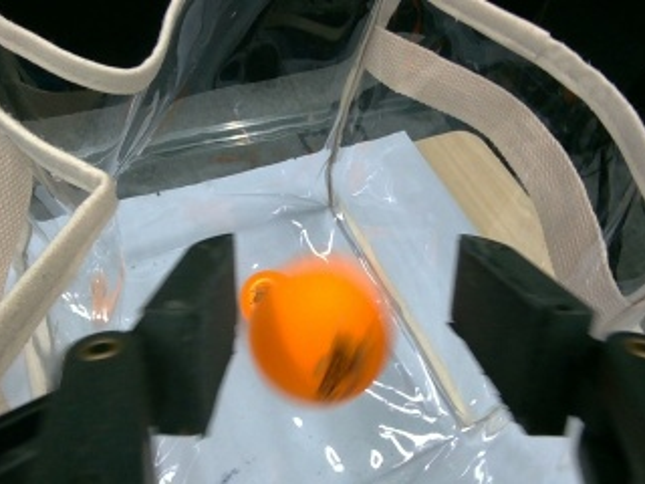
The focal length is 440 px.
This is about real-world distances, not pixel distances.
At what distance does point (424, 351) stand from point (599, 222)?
169 mm

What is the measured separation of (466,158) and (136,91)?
1.170 ft

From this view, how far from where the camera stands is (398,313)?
333 mm

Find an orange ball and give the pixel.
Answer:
(317, 329)

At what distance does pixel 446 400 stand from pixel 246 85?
0.801ft

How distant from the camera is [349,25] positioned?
0.748ft

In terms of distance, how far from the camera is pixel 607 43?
1211mm

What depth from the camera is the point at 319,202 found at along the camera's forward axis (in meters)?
0.376

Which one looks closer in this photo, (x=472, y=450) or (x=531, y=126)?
(x=531, y=126)

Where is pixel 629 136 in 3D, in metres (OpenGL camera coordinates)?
(0.113, 0.039, -0.164)

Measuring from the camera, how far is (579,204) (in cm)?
18.8

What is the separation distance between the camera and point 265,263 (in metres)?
0.340

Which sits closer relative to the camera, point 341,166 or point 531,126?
point 531,126

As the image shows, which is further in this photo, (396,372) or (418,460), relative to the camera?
(396,372)

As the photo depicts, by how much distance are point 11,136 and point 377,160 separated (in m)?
0.325

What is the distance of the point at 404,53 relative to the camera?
0.739 ft

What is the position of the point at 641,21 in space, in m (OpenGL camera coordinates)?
(0.812, 0.562, -1.130)

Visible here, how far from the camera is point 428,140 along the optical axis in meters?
0.449
